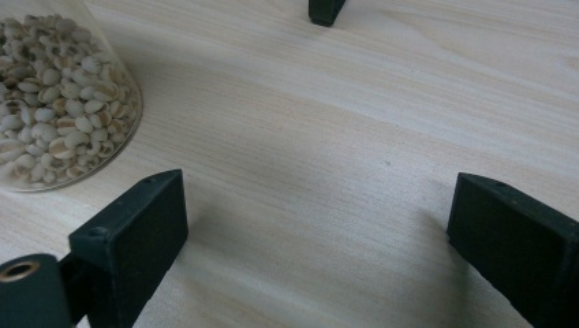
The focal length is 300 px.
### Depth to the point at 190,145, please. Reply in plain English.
Along the camera's viewing axis, the point at 190,145 is 4.6 inches out.

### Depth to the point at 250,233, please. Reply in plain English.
Along the camera's viewing axis, the point at 250,233 is 3.9 inches out.

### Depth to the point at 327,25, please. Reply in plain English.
Along the camera's viewing axis, the point at 327,25 is 5.8 inches out.

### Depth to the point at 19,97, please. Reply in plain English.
Along the camera's viewing axis, the point at 19,97 is 3.4 inches out.

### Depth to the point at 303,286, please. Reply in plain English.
Along the camera's viewing axis, the point at 303,286 is 3.6 inches out.

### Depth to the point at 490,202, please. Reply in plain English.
Along the camera's viewing axis, the point at 490,202 is 2.8 inches out.

